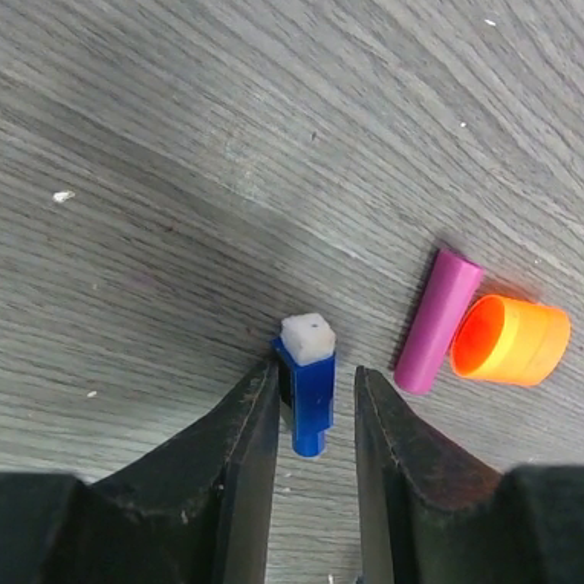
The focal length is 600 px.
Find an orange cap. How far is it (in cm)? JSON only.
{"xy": [509, 340], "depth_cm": 16.7}
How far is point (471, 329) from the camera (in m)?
0.174
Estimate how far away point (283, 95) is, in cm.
11.5
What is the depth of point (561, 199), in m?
0.169
